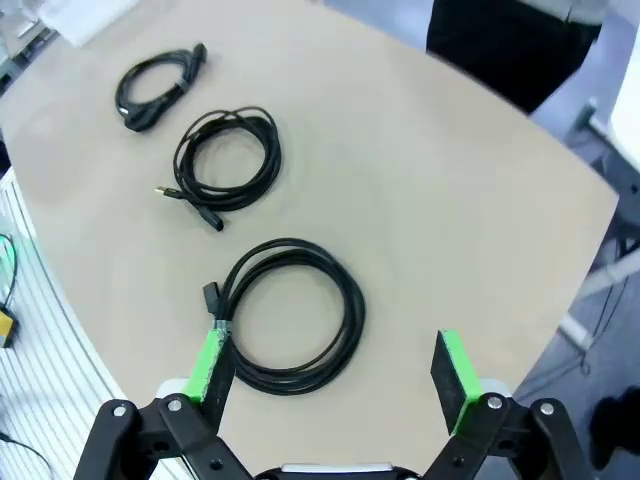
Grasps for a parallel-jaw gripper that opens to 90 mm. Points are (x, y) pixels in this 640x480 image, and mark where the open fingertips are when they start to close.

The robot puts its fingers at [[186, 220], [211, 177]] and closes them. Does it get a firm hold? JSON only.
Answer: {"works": true}

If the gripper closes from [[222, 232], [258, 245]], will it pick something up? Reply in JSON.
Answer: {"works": false, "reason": "misses"}

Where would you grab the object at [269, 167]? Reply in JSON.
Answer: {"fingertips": [[170, 179], [204, 173]]}

